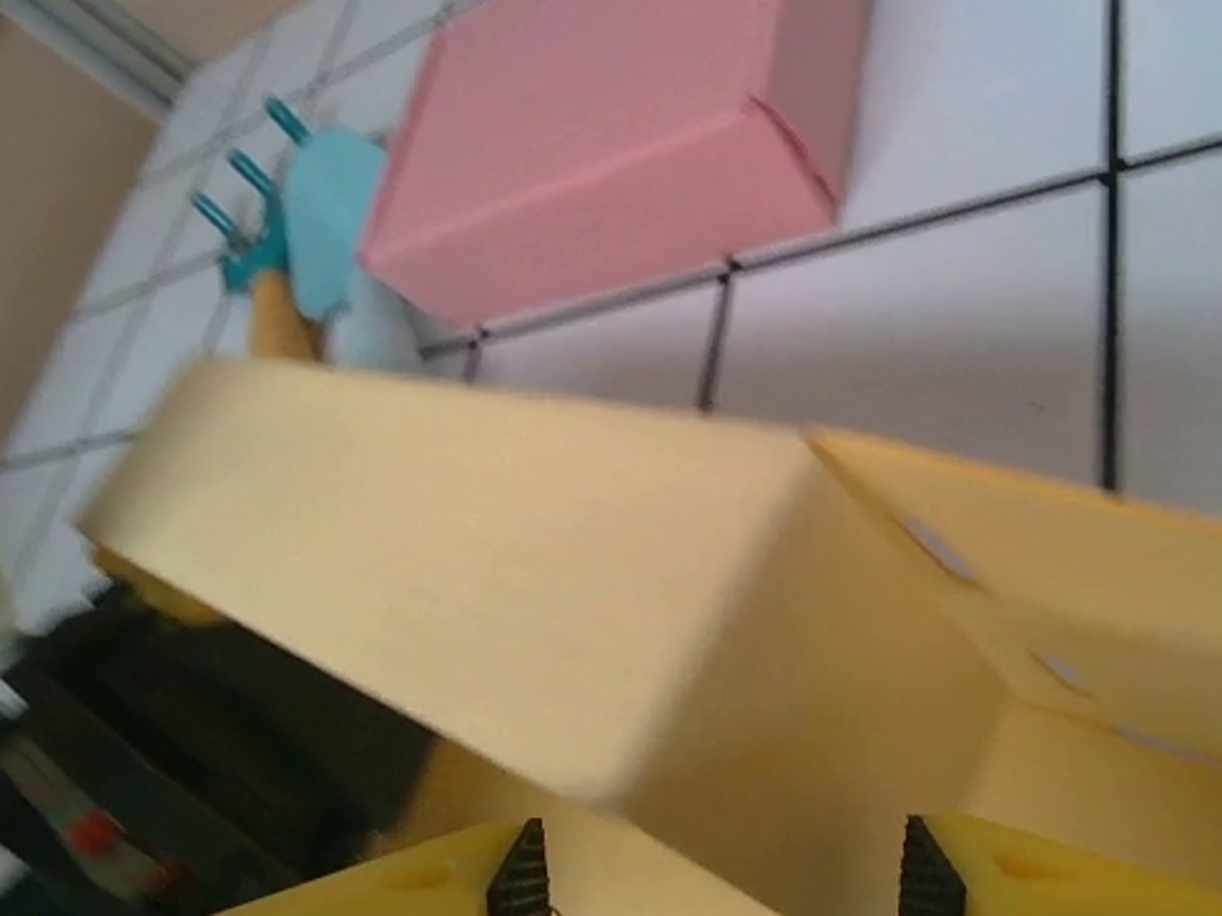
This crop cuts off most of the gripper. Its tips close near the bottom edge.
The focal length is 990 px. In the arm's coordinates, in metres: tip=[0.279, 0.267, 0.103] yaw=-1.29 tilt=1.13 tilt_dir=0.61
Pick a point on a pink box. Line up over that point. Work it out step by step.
Pink box: at (633, 119)
Going straight down, the gripper lands at: (723, 873)
Offset right in the image ≈ -0.050 m
Offset up in the image ≈ 0.198 m
Image right, in the arm's axes = (cos(yaw), sin(yaw)) = (cos(-1.29), sin(-1.29)) = (0.277, -0.961)
Image up, in the arm's axes = (-sin(yaw), cos(yaw)) = (0.961, 0.277)
Move = offset right × image right + offset up × image up = -0.050 × (0.277, -0.961) + 0.198 × (0.961, 0.277) = (0.176, 0.103) m
Target = tip + move = (0.279, 0.267) + (0.176, 0.103) = (0.455, 0.370) m
Distance to move = √(0.176² + 0.103²) = 0.204 m
Lined up to begin with (within 0.02 m)? 0.204 ≥ 0.02, so no
